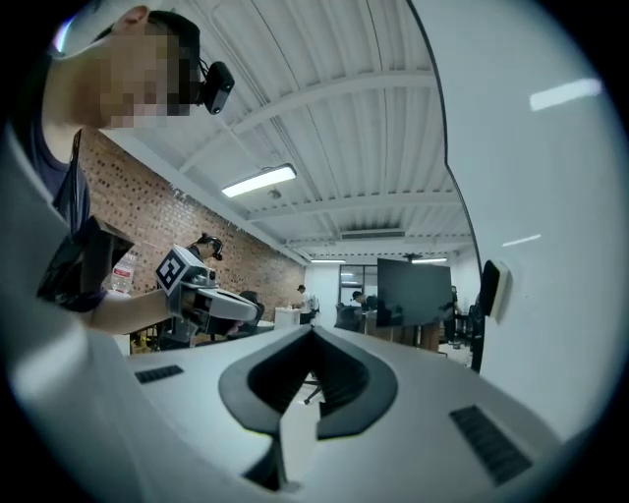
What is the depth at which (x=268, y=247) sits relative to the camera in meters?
4.006

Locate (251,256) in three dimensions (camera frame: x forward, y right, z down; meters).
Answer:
(3.359, -1.475, 0.193)

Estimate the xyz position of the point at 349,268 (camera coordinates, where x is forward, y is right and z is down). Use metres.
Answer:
(4.595, 1.135, 0.631)

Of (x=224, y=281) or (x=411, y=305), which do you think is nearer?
(x=411, y=305)

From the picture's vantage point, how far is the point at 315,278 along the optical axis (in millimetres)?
4878

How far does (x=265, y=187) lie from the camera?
2.425m

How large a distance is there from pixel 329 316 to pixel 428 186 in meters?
4.313

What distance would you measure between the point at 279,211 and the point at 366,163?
1.872 meters

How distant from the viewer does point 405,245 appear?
3.708m

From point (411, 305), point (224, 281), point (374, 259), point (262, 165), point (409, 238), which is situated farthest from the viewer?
point (374, 259)

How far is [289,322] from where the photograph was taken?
3990 millimetres

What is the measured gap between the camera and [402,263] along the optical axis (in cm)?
151.7

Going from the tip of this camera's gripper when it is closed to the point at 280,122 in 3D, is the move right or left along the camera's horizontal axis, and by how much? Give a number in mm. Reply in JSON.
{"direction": "left", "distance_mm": 357}

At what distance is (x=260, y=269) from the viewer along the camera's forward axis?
3.665 metres

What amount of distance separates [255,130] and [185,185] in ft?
4.995

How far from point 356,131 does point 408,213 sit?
2.069 metres

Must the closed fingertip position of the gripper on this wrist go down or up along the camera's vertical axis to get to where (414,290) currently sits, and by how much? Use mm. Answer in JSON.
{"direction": "down", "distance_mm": 414}

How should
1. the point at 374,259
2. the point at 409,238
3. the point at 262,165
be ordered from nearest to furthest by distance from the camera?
the point at 262,165, the point at 409,238, the point at 374,259

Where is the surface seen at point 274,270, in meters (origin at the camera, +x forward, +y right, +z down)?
(4.224, -1.130, 0.639)

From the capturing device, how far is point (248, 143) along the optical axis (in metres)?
1.595

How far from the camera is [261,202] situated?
114.21 inches

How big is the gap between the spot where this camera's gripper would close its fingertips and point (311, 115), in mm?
1849

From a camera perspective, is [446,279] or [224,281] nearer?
[446,279]

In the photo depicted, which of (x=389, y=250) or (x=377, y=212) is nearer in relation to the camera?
(x=377, y=212)

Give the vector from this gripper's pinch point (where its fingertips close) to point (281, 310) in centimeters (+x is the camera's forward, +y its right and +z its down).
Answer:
(398.3, -92.1, 176.0)

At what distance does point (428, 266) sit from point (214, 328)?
2103 millimetres

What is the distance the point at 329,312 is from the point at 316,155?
4.320 meters
